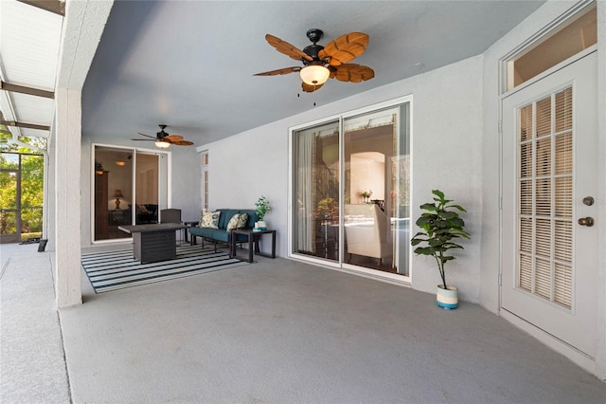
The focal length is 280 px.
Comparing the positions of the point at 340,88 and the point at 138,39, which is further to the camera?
the point at 340,88

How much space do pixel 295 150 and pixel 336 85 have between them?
5.66ft

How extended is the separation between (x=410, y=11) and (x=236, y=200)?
5.32m

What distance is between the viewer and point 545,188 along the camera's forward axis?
2.37 metres

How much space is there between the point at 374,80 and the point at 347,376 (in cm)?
340

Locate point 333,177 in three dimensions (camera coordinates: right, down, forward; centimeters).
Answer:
(52, -41, 476)

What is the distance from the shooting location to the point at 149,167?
25.9 ft

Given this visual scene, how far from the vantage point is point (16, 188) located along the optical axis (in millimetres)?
7371

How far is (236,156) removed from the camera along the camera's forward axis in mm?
6809

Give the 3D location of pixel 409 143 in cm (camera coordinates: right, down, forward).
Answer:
(141, -77, 373)

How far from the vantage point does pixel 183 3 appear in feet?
7.33

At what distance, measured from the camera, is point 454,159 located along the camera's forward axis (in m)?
3.26

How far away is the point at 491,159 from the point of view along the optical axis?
2.92 m

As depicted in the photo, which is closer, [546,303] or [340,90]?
[546,303]

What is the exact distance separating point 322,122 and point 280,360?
3.88m

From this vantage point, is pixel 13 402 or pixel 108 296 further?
pixel 108 296

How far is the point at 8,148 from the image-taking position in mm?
7426

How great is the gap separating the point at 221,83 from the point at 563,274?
4.15 m

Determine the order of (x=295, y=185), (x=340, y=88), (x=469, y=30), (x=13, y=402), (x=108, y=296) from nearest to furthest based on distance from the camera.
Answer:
(x=13, y=402), (x=469, y=30), (x=108, y=296), (x=340, y=88), (x=295, y=185)

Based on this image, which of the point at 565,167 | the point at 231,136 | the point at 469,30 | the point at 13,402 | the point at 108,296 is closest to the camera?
the point at 13,402

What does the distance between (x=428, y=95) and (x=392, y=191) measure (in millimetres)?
1285

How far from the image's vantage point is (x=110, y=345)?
220cm

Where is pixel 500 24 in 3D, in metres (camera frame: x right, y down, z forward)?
(1.79, -1.61, 2.55)
